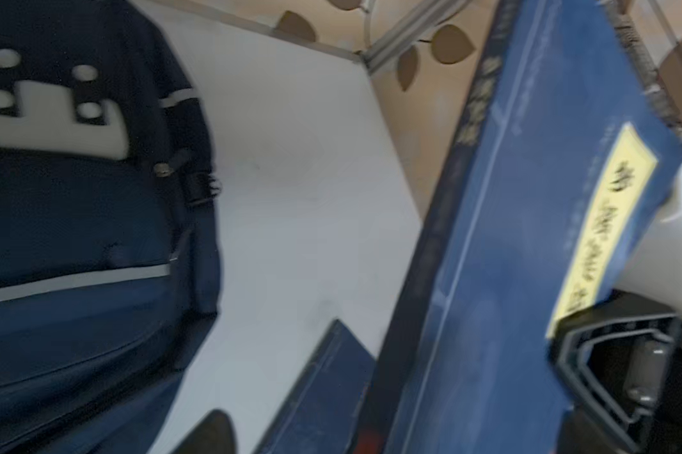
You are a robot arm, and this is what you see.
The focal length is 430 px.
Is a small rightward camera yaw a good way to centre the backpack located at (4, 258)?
no
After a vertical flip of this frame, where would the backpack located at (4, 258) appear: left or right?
left
